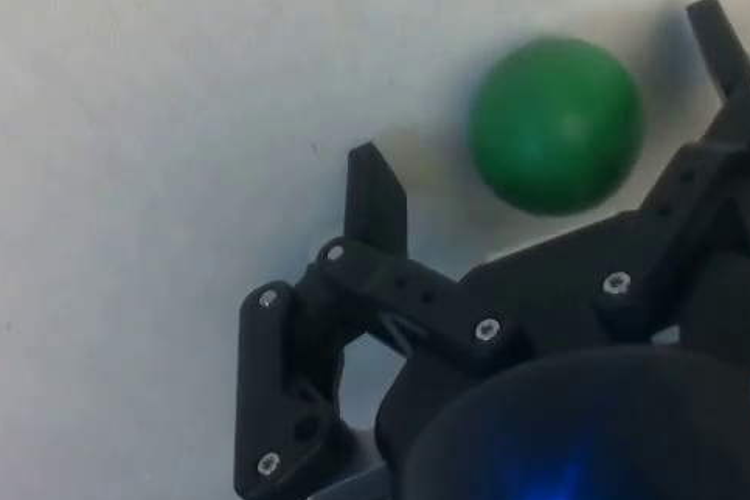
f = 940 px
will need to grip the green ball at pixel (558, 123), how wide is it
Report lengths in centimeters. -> 4.2 cm
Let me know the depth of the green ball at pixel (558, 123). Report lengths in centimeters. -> 21.3 cm
